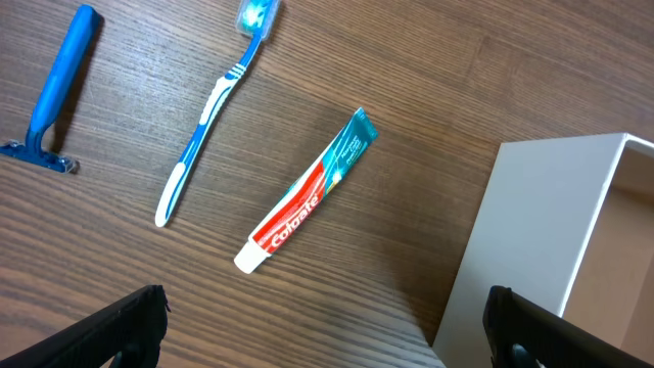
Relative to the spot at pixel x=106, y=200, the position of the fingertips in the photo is lower.
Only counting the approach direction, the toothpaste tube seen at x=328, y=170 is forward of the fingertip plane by 0.146 m.
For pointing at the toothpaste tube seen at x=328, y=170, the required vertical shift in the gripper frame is down.
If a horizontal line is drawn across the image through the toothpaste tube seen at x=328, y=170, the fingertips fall below it.
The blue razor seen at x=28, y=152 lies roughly 0.235 m from the fingertips.
